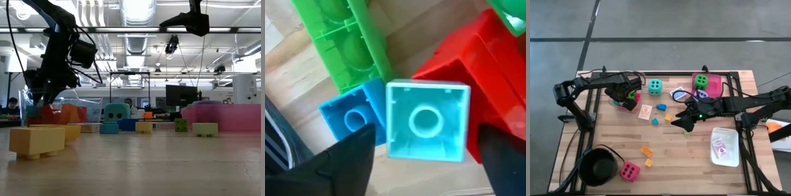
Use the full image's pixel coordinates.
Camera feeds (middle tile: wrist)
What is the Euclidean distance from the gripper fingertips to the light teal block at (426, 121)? Approximately 22 millimetres.
